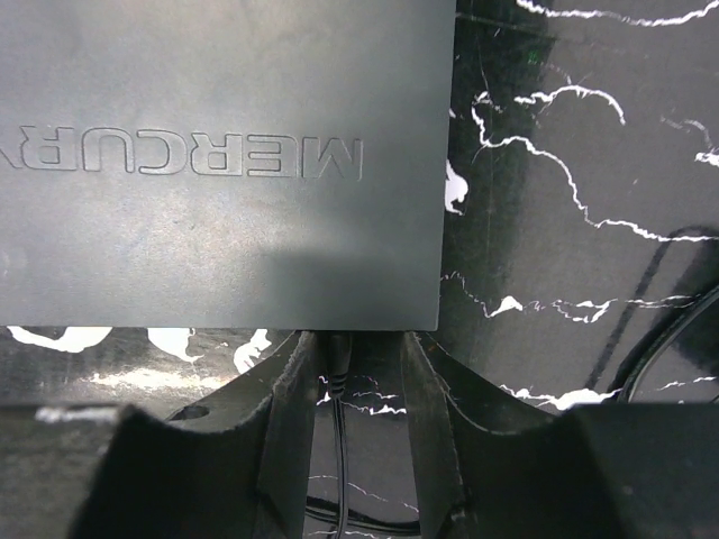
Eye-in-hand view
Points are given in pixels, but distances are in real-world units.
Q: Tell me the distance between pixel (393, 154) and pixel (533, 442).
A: 8.8cm
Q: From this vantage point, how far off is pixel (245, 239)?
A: 11.7cm
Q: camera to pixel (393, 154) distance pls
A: 11.6cm
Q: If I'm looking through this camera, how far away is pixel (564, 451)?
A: 3.8cm
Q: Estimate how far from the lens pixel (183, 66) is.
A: 10.9cm
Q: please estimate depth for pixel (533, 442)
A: 4.3cm
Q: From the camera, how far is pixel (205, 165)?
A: 11.3cm
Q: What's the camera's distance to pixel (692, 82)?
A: 15.1cm
